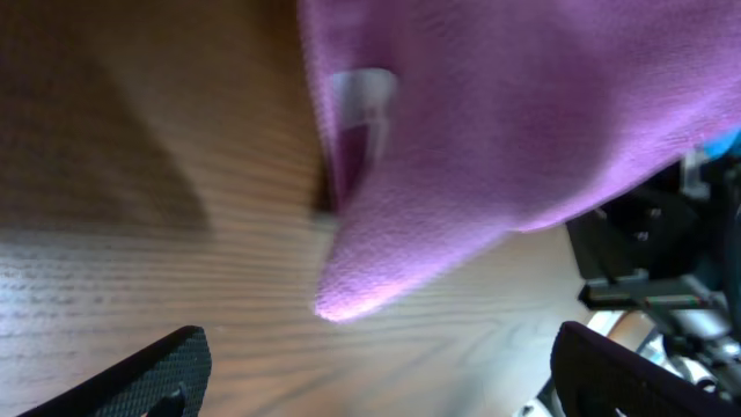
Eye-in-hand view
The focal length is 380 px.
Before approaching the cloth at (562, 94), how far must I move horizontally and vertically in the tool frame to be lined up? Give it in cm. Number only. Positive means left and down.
-4.7, -5.7
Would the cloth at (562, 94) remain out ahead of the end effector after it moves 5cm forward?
Nope.
